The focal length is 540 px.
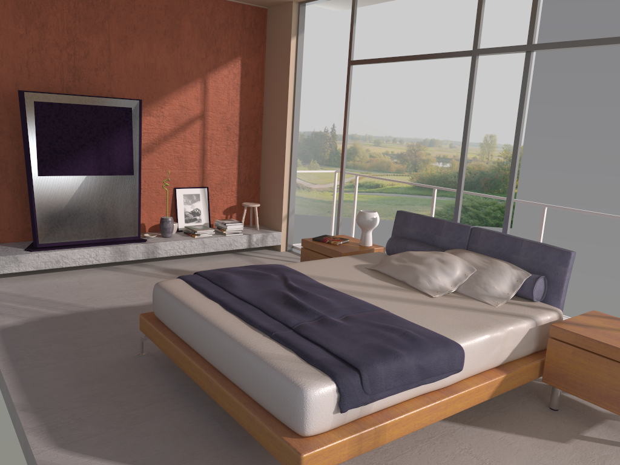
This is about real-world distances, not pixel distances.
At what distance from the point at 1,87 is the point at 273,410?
4716 millimetres

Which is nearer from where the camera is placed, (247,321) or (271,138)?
(247,321)

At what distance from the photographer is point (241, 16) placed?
6824mm

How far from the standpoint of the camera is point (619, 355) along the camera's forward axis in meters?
3.03

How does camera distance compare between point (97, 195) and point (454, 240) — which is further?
point (97, 195)

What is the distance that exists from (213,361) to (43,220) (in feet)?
11.1

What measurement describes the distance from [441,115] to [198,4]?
18245mm

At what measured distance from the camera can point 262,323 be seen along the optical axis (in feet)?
9.82

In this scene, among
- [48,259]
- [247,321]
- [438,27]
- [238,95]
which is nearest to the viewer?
[247,321]

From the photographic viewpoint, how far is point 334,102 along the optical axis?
2324 cm

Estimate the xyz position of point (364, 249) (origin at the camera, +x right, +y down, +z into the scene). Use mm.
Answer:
(518, 163, 5080)

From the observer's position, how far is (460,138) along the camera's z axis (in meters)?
23.3

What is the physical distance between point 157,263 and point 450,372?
14.0 feet

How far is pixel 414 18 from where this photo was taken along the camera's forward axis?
22.4 m

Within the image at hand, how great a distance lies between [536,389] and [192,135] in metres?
4.87

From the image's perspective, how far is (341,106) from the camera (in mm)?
23264

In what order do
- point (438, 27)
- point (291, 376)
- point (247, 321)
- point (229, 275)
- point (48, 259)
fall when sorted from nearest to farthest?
point (291, 376)
point (247, 321)
point (229, 275)
point (48, 259)
point (438, 27)

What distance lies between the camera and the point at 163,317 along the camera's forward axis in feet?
11.7

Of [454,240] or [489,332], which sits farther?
[454,240]

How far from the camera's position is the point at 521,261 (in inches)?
157

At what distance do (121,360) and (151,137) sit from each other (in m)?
3.40

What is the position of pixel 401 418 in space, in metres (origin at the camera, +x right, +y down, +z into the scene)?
(0.45, 0.92, 2.66)

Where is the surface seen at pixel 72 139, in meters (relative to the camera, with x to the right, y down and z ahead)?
(-2.44, -0.96, 5.52)
